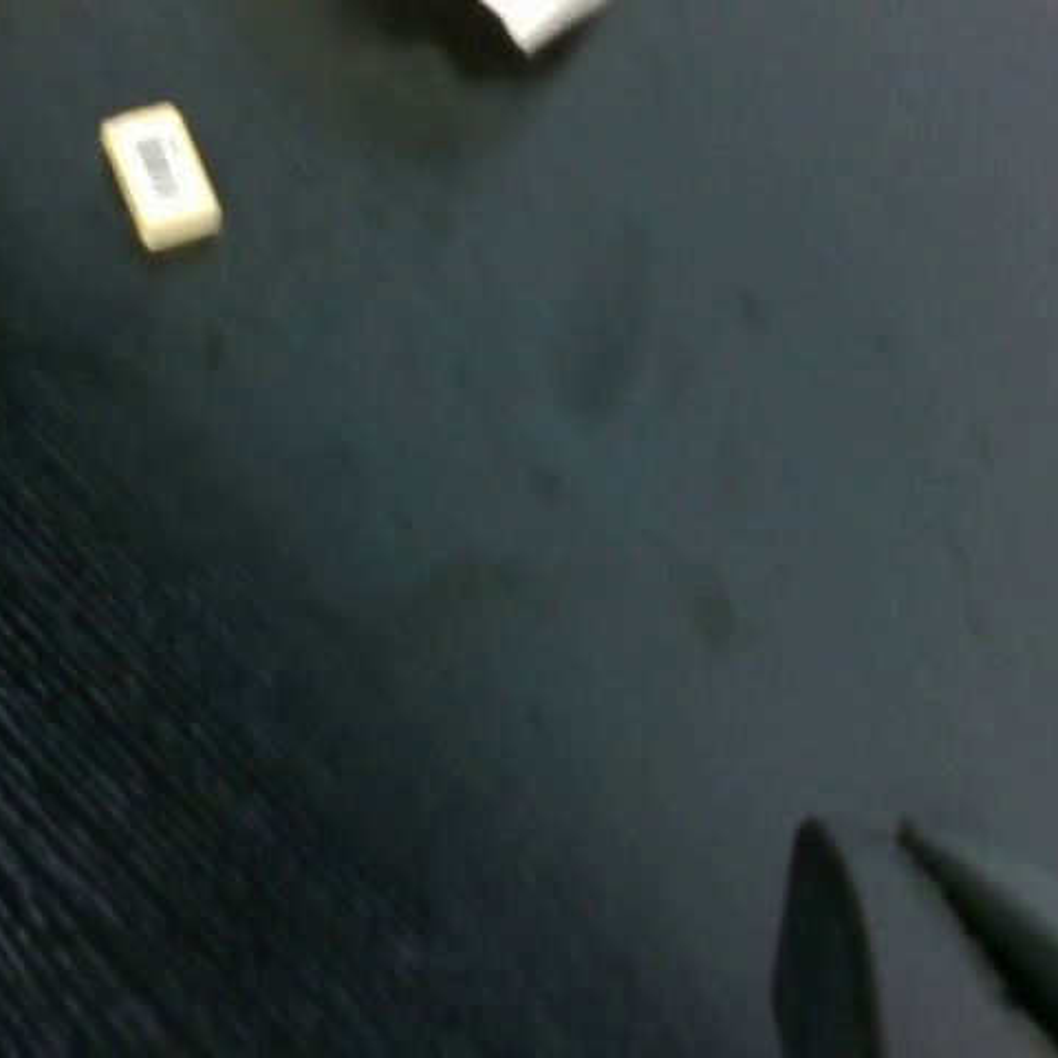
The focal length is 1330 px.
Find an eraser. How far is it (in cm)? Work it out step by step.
Location: (162, 175)
Edge pixels: (135, 110), (188, 241)
Span in pixels = √((188 - 135)² + (241 - 110)²) = 141 px
Actual span ≈ 4.3 cm
Depth = focal length · actual span / span in pixels = 1330 · 4.3 / 141 = 40.6 cm
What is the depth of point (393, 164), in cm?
42.2
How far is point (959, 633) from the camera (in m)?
0.43
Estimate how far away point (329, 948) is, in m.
0.36
